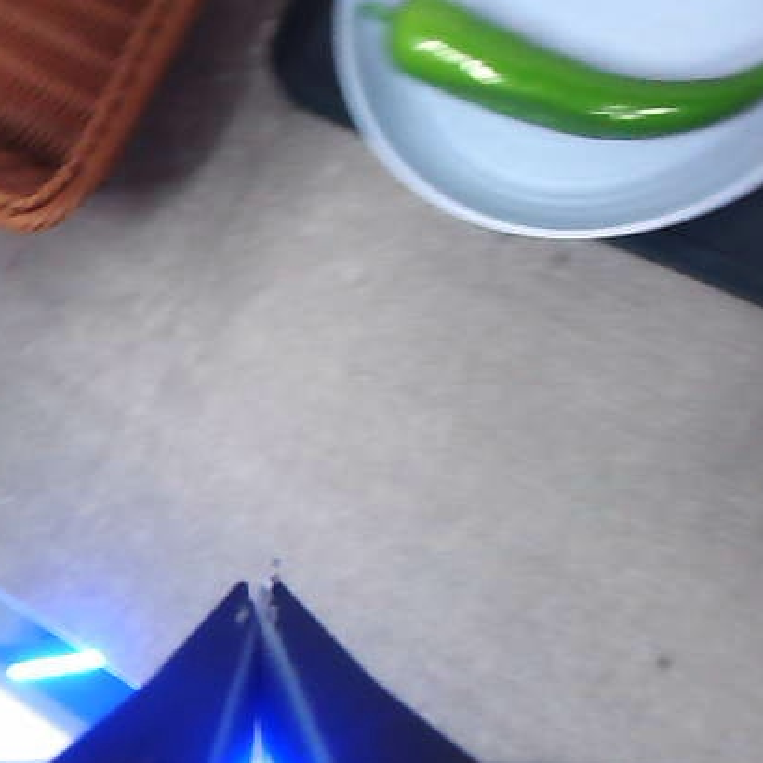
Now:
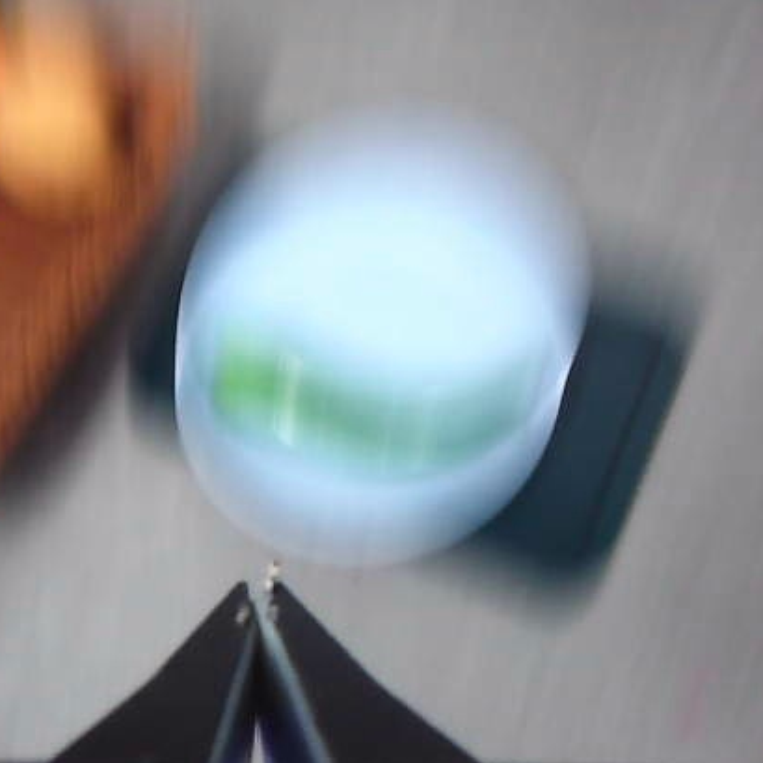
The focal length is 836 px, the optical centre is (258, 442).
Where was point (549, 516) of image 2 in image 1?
out of view
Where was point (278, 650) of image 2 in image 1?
on the gripper
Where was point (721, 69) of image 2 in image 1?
out of view
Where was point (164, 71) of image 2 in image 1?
out of view
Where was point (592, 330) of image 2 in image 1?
out of view
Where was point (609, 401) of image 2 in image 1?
out of view
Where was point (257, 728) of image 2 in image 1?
on the gripper
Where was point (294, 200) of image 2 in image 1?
out of view
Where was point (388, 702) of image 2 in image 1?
on the gripper
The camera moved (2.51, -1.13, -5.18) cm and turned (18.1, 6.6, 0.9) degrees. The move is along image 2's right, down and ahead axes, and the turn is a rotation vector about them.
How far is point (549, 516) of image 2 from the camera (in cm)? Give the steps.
In image 1: out of view, so can't triangulate
Estimated depth: about 40.3 cm
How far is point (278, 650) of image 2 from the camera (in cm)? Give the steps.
In image 1: it moves with the camera, so can't triangulate
Estimated depth: about 10.5 cm
